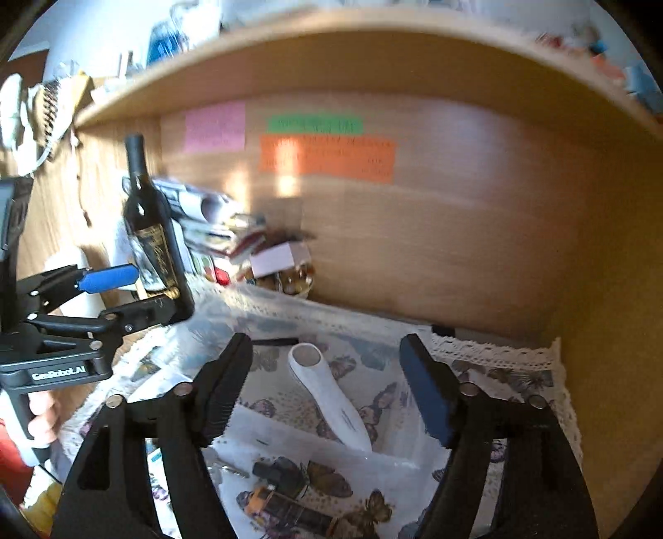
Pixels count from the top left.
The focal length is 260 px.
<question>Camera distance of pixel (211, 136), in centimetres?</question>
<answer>Somewhere near 37.3 centimetres.</answer>
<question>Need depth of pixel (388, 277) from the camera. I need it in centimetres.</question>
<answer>39.5 centimetres from the camera.</answer>
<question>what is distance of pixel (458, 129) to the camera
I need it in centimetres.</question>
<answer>That's 25.8 centimetres.</answer>
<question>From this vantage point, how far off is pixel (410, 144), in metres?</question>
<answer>Around 0.291 metres.</answer>
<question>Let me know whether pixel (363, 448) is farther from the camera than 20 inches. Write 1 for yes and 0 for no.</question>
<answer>0</answer>
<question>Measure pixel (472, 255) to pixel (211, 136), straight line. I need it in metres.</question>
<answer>Around 0.470 metres, point to point.</answer>
